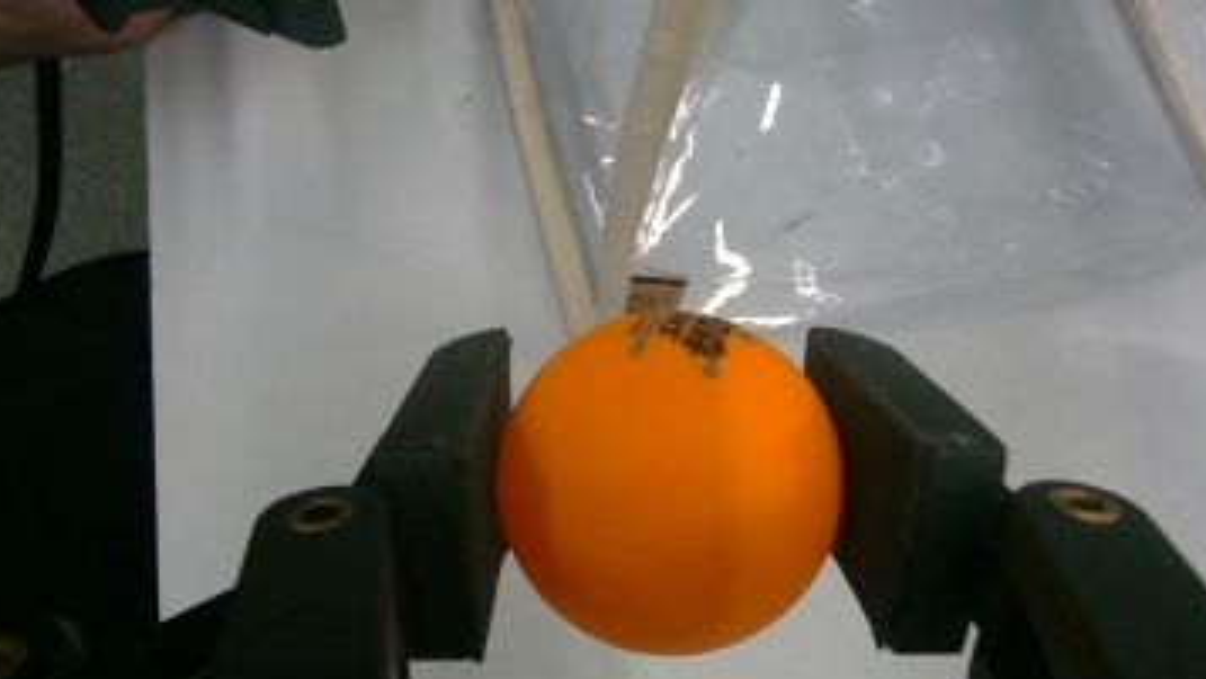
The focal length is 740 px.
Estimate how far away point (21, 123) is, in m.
1.121
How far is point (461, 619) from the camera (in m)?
0.081
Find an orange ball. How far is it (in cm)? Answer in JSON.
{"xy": [673, 481], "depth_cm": 8.2}
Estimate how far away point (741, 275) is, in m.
0.271
